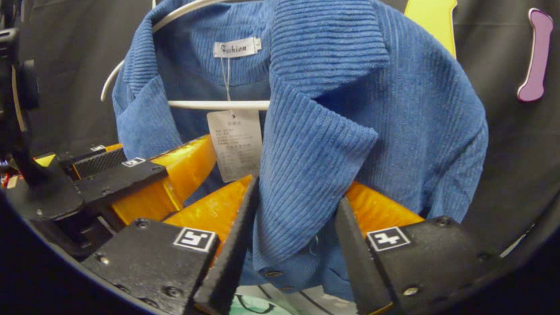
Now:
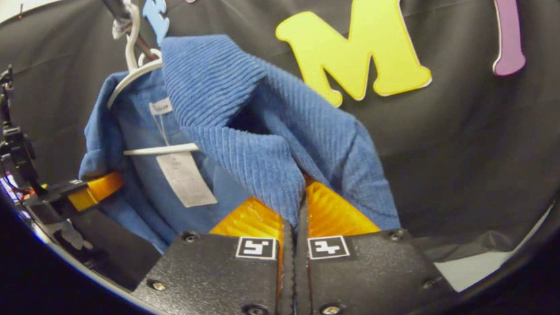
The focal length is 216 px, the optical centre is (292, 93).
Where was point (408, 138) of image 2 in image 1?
hidden
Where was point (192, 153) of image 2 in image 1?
[260, 113]
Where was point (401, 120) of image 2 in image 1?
hidden
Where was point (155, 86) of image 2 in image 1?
[230, 25]
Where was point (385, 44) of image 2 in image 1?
hidden
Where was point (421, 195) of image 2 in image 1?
hidden
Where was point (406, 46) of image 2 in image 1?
[449, 52]
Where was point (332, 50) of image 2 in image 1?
hidden
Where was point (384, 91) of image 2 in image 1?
hidden
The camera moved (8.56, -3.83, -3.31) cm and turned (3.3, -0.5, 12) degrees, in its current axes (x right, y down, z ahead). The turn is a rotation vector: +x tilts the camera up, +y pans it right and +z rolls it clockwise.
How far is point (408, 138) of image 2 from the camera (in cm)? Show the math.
Match in image 1: hidden, so can't triangulate
Estimated depth ≈ 49.5 cm
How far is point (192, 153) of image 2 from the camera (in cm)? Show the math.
Match in image 1: (260, 113)
Lens distortion: too large to triangulate
Estimated depth ≈ 20.7 cm
